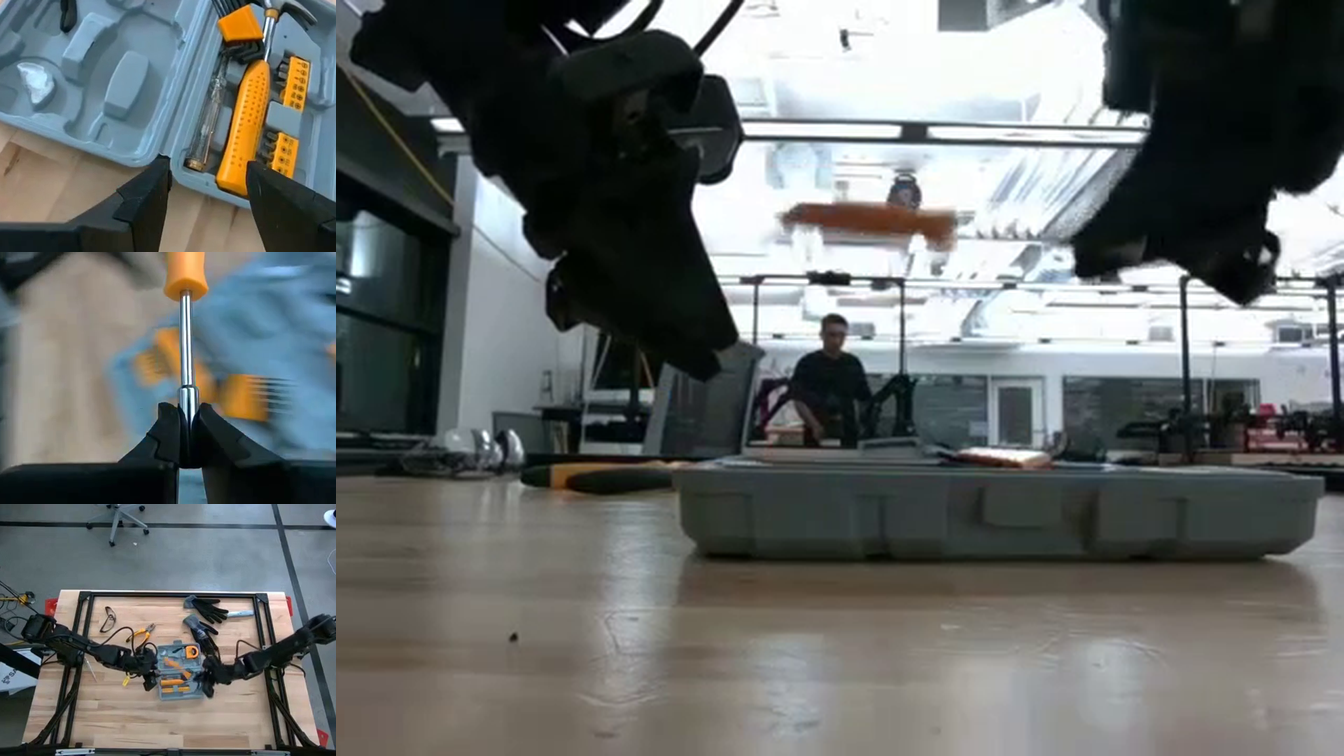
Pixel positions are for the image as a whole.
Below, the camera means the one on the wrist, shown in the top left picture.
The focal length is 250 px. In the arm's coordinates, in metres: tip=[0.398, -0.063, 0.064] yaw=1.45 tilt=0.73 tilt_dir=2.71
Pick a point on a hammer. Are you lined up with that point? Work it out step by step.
Hammer: pixel (255, 109)
Where the gripper would land, going straight down: (177, 185)
Gap right in the picture: about 0.059 m
Gap up in the picture: about 0.057 m
Picture right, in the arm's axes = (cos(yaw), sin(yaw)) = (cos(1.45), sin(1.45)) = (0.121, 0.993)
Picture up, in the arm's axes = (-sin(yaw), cos(yaw)) = (-0.993, 0.121)
Move = gap right * picture right + gap up * picture up = 0.059 * (0.121, 0.993) + 0.057 * (-0.993, 0.121) = (-0.049, 0.065) m
Target = tip + move = (0.398, -0.063) + (-0.049, 0.065) = (0.349, 0.002) m
Length of the move = sqrt((-0.049)^2 + 0.065^2) = 0.081 m
Lined up (within 0.02 m)? 0.081 >= 0.02, so no
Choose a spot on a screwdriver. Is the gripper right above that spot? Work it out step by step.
Screwdriver: pixel (206, 125)
Where the gripper would land, going straight down: (177, 185)
Gap right in the picture: about 0.022 m
Gap up in the picture: about 0.043 m
Picture right, in the arm's axes = (cos(yaw), sin(yaw)) = (cos(1.45), sin(1.45)) = (0.121, 0.993)
Picture up, in the arm's axes = (-sin(yaw), cos(yaw)) = (-0.993, 0.121)
Move = gap right * picture right + gap up * picture up = 0.022 * (0.121, 0.993) + 0.043 * (-0.993, 0.121) = (-0.040, 0.027) m
Target = tip + move = (0.398, -0.063) + (-0.040, 0.027) = (0.358, -0.036) m
Length of the move = sqrt((-0.040)^2 + 0.027^2) = 0.048 m
Lined up (within 0.02 m)? 0.048 >= 0.02, so no
